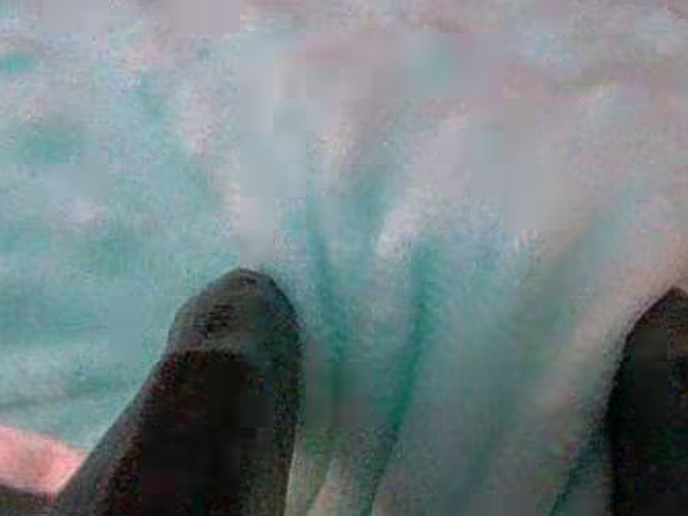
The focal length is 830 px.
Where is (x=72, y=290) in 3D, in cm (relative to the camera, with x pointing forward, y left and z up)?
(11.5, 3.7, -0.5)

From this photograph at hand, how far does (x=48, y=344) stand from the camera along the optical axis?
0.118m

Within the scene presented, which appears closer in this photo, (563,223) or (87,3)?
(563,223)

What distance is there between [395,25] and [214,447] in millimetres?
68

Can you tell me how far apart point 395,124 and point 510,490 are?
0.044 m

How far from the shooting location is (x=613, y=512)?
0.086m

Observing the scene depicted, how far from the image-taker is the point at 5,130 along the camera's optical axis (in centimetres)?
11.5

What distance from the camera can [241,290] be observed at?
3.54 inches

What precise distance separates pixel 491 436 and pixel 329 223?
0.100 feet

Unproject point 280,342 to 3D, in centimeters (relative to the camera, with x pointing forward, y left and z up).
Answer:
(8.5, 0.6, -0.9)

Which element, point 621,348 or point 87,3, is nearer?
point 621,348

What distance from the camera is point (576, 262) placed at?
85mm

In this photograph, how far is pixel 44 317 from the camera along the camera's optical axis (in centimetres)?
11.7

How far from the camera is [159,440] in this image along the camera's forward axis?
0.067 meters

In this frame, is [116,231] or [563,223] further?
[116,231]

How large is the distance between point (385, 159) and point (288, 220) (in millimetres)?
14

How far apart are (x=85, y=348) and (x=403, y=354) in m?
0.049

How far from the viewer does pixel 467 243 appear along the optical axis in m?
0.088

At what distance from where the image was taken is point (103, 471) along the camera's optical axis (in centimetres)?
6.6

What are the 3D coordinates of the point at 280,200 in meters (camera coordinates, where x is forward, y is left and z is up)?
(0.101, 0.008, 0.007)
